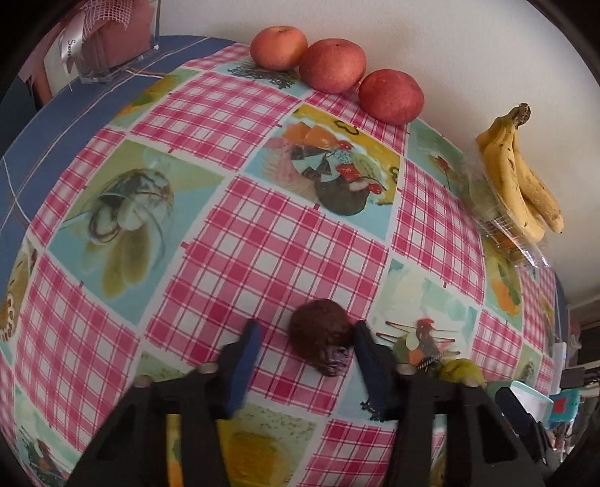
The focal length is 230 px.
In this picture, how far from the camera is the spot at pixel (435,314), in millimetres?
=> 155 millimetres
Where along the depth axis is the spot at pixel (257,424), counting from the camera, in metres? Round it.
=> 0.11 metres
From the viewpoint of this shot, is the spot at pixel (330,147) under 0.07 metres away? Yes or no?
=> no
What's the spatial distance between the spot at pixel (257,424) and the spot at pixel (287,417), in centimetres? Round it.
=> 2 centimetres
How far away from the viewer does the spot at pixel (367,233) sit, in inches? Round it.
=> 6 inches
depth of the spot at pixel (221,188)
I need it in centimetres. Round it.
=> 14 centimetres
